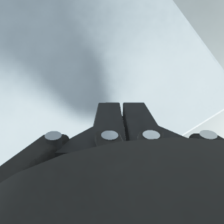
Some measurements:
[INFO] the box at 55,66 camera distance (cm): 12.2
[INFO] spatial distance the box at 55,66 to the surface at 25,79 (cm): 1.4
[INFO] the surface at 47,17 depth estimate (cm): 11.6
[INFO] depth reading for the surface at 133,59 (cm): 11.9
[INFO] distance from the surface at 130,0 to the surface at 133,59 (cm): 2.1
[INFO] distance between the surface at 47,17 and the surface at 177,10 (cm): 4.7
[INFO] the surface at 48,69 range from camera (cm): 12.3
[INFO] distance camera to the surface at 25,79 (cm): 12.5
